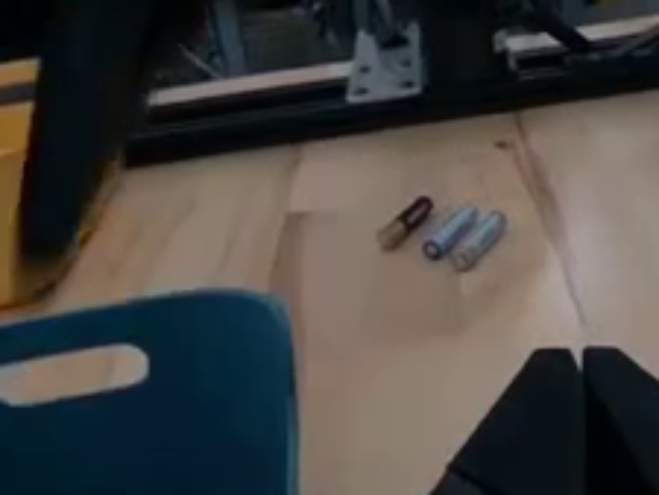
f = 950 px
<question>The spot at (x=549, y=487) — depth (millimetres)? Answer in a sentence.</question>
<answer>Relative to the camera, the spot at (x=549, y=487) sits at a depth of 70 millimetres.</answer>
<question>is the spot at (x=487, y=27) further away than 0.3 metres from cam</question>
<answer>yep</answer>
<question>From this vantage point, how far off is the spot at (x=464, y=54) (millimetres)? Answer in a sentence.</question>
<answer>The camera is separated from the spot at (x=464, y=54) by 620 millimetres.</answer>
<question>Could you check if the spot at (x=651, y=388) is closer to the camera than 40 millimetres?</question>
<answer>nope</answer>
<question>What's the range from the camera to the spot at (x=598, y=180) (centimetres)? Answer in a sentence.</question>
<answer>The estimated depth of the spot at (x=598, y=180) from the camera is 49.8 centimetres.</answer>
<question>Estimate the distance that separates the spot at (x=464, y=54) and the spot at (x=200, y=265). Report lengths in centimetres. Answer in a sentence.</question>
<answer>A straight line from the spot at (x=464, y=54) to the spot at (x=200, y=265) would be 23.6 centimetres long.</answer>
